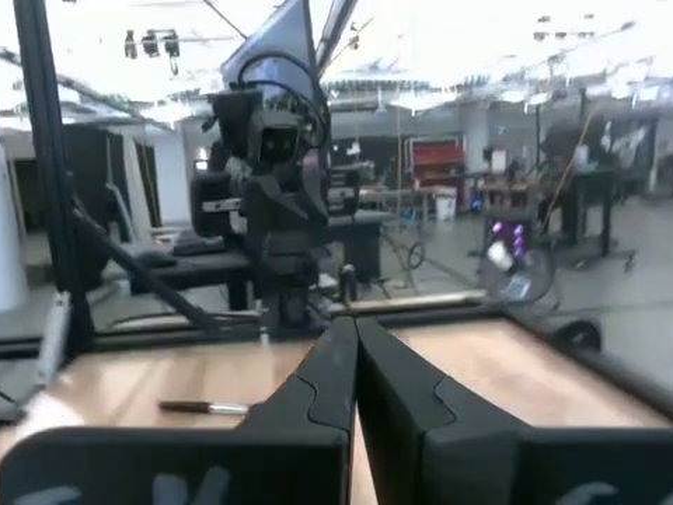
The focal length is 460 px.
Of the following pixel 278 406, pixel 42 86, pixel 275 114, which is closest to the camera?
pixel 278 406

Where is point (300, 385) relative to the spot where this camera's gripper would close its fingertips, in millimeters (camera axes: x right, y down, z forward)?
(-10, 2, -40)

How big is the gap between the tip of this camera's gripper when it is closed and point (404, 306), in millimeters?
747

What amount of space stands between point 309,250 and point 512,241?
3.229 meters

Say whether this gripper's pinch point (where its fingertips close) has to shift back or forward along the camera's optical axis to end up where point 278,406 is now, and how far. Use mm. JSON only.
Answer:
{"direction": "back", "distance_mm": 46}

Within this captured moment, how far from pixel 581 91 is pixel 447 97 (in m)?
1.198

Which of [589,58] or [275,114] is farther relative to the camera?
[589,58]

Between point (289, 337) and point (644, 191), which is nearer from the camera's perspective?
point (289, 337)

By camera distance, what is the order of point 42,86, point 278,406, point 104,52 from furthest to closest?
1. point 104,52
2. point 42,86
3. point 278,406

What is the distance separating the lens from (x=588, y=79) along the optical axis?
4.290 meters

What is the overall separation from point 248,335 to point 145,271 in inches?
7.79

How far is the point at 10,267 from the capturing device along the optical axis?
3.493 meters

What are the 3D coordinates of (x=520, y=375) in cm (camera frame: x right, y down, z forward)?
(23.3, 15.6, 58.9)

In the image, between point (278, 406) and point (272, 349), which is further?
point (272, 349)

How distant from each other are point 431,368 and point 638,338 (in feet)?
10.712

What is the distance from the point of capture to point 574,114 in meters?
4.330

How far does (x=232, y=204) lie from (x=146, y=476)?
16.86 inches

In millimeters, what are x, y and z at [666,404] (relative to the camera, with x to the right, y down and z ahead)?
(335, 155, 478)

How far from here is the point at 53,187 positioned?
0.665 metres

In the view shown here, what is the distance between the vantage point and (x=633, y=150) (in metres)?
4.237

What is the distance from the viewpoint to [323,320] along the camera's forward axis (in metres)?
0.762

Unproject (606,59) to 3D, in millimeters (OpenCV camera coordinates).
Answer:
(2449, -1755, 4251)

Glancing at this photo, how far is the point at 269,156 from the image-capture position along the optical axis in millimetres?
477

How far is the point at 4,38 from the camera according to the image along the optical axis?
3544 mm

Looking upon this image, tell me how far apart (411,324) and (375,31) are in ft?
13.614

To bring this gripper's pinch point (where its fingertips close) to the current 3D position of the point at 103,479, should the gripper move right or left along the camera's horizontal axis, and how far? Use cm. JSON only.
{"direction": "left", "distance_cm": 2.2}

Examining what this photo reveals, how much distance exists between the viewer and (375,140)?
175.98 inches
